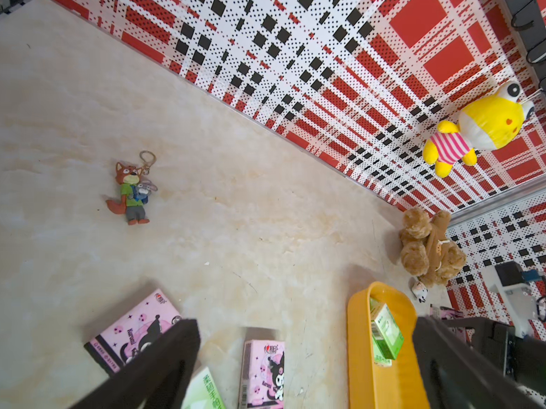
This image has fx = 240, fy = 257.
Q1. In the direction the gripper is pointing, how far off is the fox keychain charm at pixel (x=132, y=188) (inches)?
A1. approximately 8.3in

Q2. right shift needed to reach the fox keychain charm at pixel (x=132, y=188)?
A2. no

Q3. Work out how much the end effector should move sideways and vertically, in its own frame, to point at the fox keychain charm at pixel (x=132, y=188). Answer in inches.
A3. 8.7in to the left and 1.5in down

